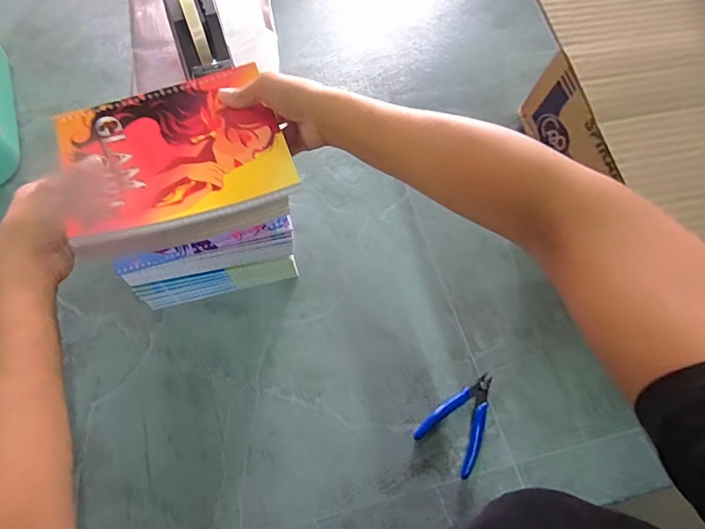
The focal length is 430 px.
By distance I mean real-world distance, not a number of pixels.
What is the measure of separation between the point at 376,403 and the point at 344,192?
11.94 inches

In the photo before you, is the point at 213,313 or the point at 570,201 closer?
the point at 570,201

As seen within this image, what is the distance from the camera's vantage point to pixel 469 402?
0.554 m

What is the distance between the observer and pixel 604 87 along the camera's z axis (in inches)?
14.18

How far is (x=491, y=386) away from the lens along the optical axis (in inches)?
22.57

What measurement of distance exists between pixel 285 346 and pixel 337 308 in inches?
3.39

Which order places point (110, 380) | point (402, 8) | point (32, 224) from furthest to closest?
point (402, 8) > point (110, 380) > point (32, 224)

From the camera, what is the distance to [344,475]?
1.689 feet

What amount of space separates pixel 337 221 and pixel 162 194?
11.95 inches

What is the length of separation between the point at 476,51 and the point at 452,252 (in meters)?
0.400

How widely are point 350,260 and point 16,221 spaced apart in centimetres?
39.7

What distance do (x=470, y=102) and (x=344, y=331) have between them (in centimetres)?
44.1

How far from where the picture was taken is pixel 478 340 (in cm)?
58.9

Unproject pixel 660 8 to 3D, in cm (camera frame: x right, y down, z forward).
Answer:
(26.2, -22.0, 40.1)

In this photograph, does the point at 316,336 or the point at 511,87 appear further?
the point at 511,87

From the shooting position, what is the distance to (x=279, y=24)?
2.492 ft

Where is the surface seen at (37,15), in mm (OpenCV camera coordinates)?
(-583, -460, 739)

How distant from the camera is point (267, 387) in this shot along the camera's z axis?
21.09 inches

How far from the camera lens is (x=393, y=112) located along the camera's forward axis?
13.04 inches

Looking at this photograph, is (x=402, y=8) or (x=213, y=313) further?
(x=402, y=8)

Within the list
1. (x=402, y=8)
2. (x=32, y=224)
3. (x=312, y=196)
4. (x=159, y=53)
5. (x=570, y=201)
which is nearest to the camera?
(x=570, y=201)

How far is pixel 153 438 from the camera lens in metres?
0.502

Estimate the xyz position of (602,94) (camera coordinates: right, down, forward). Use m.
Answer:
(0.192, -0.132, 0.356)
